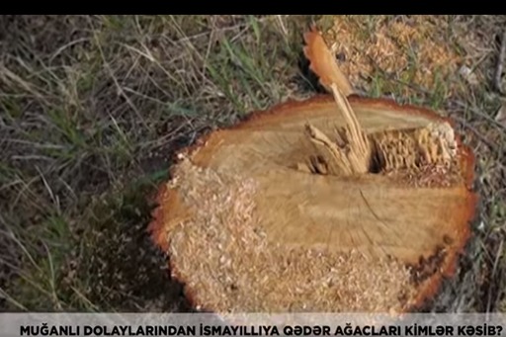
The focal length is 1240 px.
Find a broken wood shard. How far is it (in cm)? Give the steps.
Position in the image: (352, 139)
Endpoints: (331, 84), (351, 174)
Size in pixels = √((351 − 331)² + (174 − 84)²) = 92 px
Physical size ≈ 13.6 cm
Depth = focal length × physical size ÷ size in pixels = 1240 × 13.6 ÷ 92 = 183.3 cm
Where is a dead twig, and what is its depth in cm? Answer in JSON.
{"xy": [501, 59], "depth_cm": 221.0}
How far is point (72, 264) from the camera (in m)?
1.979
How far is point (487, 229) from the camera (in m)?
1.945
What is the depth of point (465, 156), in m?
1.860
